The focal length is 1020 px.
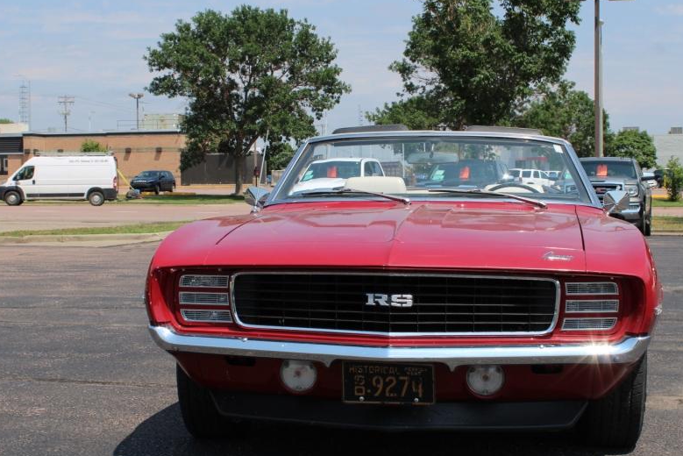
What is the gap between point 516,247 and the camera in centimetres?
392

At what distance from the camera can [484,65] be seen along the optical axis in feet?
106

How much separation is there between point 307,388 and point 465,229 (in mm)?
926

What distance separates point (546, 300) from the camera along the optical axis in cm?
389

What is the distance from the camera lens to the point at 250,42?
177 feet

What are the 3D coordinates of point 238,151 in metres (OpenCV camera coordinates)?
(-5.61, -4.16, 55.58)

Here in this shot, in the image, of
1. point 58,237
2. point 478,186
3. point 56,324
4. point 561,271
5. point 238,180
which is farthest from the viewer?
point 238,180

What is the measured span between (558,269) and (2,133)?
8091 cm

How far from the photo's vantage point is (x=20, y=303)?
9.89 m

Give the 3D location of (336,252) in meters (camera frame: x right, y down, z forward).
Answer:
(-0.02, 0.10, 3.96)

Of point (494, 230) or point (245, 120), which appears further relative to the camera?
point (245, 120)

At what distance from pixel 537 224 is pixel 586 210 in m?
0.86

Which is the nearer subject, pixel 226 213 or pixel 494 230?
pixel 494 230

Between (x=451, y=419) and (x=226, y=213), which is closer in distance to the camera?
(x=451, y=419)

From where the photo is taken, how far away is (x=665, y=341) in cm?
740

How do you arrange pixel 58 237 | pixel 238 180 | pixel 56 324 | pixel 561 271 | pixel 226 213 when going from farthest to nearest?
pixel 238 180
pixel 226 213
pixel 58 237
pixel 56 324
pixel 561 271

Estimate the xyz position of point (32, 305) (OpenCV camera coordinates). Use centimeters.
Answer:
(-293, 74, 977)

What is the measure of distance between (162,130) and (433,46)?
49752mm

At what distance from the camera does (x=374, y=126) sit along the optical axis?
6.69 metres

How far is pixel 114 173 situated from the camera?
140 feet

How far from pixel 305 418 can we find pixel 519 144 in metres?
2.34

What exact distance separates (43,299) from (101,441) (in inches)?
229

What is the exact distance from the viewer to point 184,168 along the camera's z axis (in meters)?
57.5
